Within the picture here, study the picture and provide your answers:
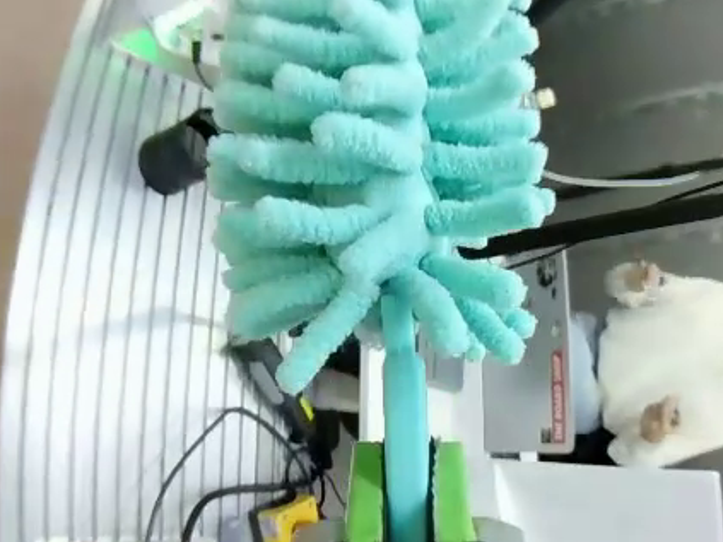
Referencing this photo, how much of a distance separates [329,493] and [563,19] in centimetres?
265.4

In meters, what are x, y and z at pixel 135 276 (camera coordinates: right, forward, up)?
(-0.267, 0.703, -0.004)

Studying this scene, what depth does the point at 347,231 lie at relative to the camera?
0.120 meters

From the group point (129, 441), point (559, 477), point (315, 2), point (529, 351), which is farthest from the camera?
point (529, 351)

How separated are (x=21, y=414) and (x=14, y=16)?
390mm

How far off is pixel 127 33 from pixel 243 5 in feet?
2.310

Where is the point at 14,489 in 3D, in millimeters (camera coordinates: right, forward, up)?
(-354, 534, -217)

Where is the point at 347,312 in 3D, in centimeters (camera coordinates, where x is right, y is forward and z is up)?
(-0.3, 12.2, -0.8)

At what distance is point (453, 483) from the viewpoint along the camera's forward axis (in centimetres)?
12.2

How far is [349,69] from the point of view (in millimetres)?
117

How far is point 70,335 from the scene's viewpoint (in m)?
0.621

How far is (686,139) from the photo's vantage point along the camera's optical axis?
2.325 m

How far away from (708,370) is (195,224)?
1.372 m

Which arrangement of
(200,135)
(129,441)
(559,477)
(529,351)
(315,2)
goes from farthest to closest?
(529,351)
(200,135)
(129,441)
(559,477)
(315,2)

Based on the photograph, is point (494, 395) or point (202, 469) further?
point (494, 395)

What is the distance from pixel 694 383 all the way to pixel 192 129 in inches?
56.21

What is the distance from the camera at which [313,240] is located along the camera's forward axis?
0.120 meters

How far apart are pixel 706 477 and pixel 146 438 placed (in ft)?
1.966

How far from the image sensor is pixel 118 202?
2.289 feet

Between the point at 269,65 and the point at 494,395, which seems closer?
the point at 269,65

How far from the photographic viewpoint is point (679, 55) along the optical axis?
2.370 metres

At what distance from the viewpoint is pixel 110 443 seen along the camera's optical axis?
2.083ft

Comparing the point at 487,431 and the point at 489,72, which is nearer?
the point at 489,72
